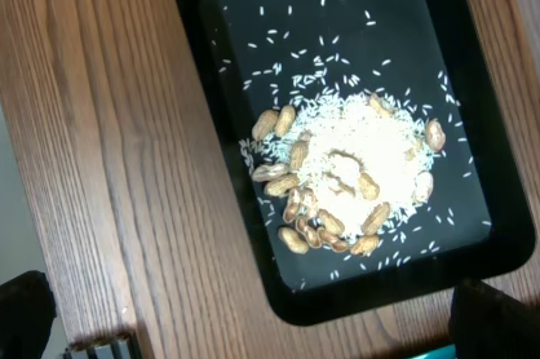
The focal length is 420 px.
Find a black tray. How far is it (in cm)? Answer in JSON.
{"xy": [420, 12], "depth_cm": 31.5}
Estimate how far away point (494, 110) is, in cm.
28.2
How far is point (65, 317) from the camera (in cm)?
34.4
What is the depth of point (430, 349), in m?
0.325
